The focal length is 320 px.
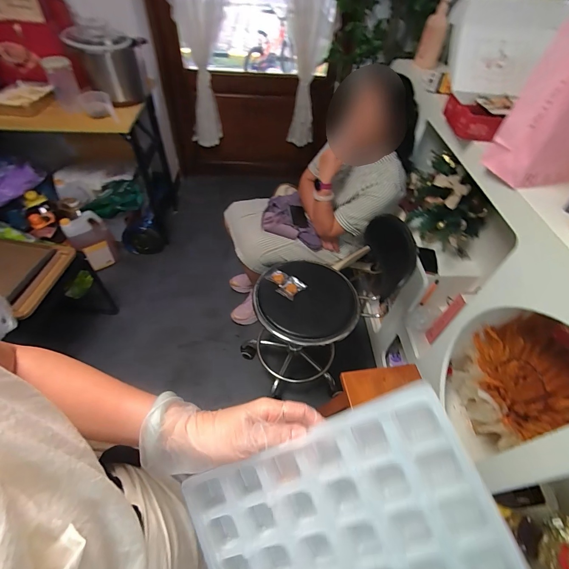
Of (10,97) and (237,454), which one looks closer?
(237,454)

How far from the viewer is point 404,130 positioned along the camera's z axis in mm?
1088

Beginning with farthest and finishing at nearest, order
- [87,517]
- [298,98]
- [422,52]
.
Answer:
[298,98]
[422,52]
[87,517]

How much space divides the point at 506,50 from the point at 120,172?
192.2 centimetres

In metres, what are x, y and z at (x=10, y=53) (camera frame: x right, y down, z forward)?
(-1.310, -1.107, 1.523)

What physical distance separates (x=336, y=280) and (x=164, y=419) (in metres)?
0.95

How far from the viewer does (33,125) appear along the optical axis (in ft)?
4.64

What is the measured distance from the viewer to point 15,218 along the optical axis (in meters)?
1.94

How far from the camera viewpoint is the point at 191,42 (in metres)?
2.20

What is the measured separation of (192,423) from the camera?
29.6cm

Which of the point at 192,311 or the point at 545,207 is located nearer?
the point at 545,207

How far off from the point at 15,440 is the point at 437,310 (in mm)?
1293

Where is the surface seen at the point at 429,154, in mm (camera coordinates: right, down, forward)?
(515, -463, 1133)

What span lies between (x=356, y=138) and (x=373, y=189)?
0.637 feet

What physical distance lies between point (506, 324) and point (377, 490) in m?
0.87

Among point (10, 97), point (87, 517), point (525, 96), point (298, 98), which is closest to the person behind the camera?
point (87, 517)

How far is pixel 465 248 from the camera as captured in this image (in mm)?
1238

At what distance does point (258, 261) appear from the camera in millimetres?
1263

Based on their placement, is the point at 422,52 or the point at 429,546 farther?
the point at 422,52

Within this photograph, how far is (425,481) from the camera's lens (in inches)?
9.84

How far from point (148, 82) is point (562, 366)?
6.737 feet

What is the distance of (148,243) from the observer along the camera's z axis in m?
1.86

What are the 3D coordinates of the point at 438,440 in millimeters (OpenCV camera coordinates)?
(118, 119, 244)
